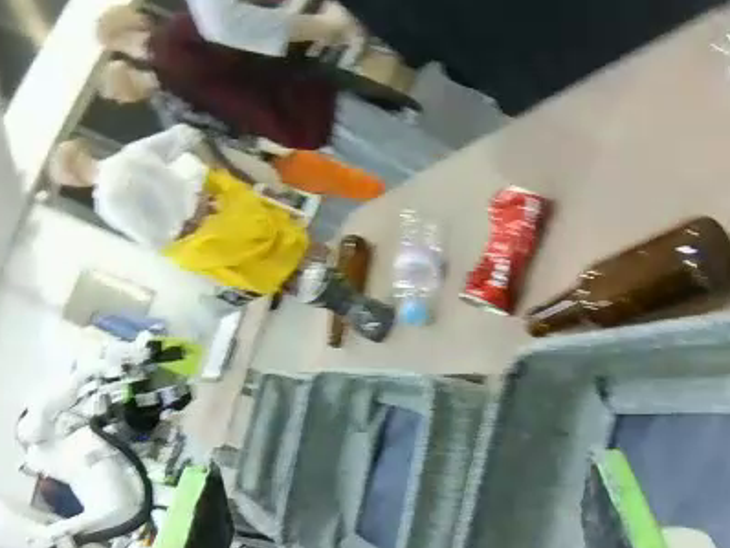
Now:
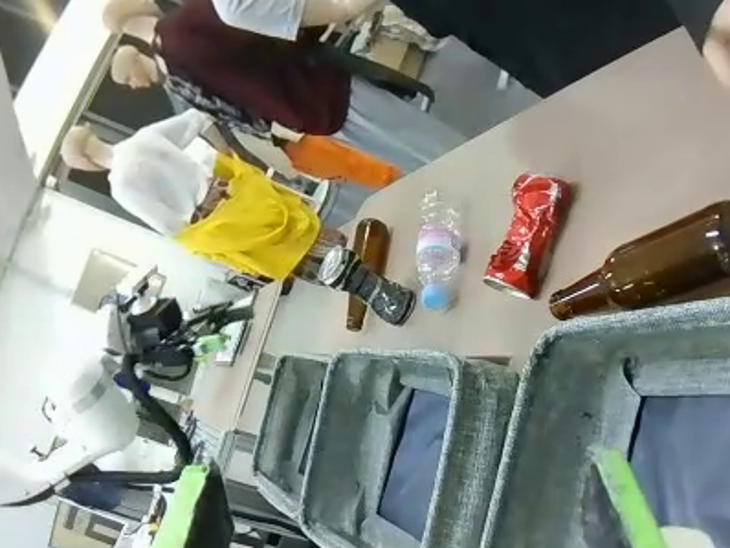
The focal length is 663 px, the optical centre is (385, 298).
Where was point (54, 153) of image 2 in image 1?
[45, 166]
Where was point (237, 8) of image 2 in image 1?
[226, 24]
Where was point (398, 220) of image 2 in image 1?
[381, 236]
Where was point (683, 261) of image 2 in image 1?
[657, 277]
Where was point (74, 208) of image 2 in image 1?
[64, 222]
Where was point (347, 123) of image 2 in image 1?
[334, 138]
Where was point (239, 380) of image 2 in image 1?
[227, 394]
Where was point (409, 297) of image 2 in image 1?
[390, 314]
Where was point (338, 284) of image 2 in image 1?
[319, 302]
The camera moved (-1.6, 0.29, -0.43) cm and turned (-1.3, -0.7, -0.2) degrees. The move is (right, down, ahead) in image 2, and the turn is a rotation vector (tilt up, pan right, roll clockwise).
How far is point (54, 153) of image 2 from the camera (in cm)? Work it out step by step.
Same point in image 1: (45, 166)
Lens distortion: too large to triangulate
Estimated depth ≈ 529.1 cm
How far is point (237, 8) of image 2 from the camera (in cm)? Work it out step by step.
Same point in image 1: (226, 24)
Lens distortion: too large to triangulate
Estimated depth ≈ 110.9 cm
